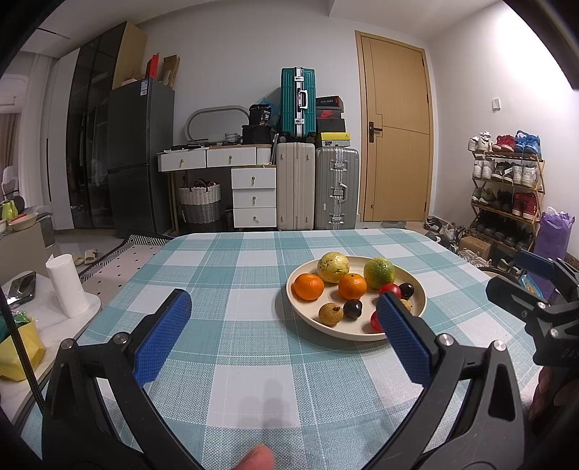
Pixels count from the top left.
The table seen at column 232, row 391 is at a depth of 16 centimetres.
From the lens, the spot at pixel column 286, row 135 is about 163 centimetres away.
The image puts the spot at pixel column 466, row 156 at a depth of 160 centimetres.
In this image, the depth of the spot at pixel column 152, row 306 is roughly 27 centimetres.
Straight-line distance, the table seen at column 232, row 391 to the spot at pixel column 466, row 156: 252 centimetres.
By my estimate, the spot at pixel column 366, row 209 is 227 centimetres from the camera.
